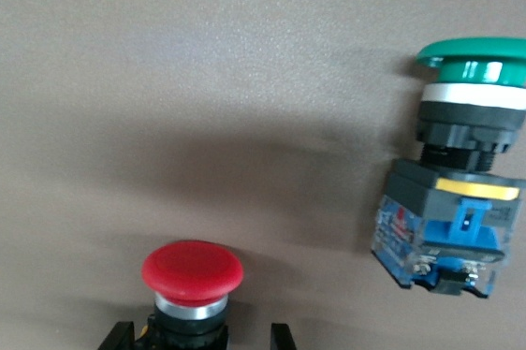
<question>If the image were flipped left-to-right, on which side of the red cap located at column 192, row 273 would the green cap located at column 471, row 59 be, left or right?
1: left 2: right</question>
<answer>1</answer>
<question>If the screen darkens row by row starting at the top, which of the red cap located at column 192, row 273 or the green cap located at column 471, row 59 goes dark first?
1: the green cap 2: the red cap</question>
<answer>1</answer>
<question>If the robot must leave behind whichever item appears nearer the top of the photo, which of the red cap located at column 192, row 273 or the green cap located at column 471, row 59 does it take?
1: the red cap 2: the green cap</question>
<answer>1</answer>
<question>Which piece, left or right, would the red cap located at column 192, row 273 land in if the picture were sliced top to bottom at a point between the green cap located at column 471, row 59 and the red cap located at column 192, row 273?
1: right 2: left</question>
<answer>2</answer>
